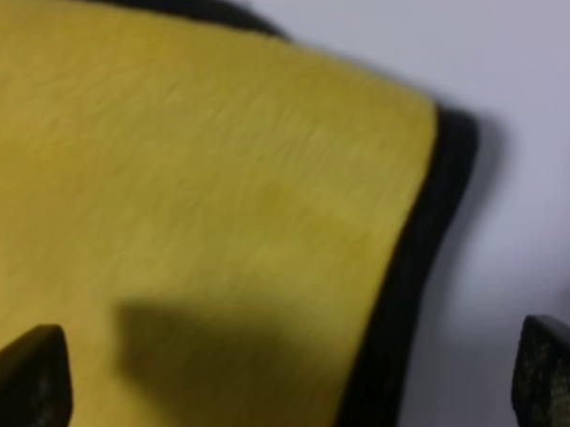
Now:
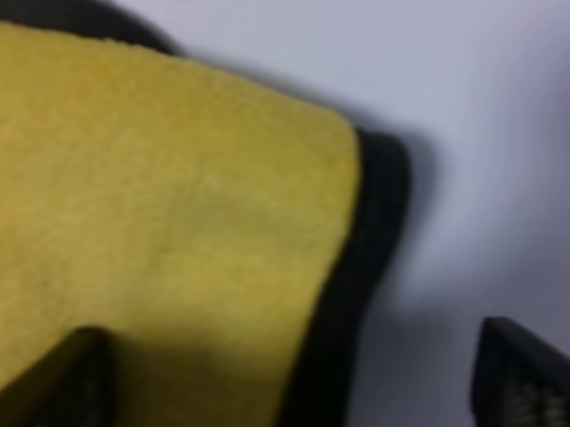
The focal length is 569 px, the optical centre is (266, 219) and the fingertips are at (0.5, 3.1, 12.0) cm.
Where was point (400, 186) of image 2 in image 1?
[468, 152]
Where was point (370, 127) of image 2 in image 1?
[448, 104]
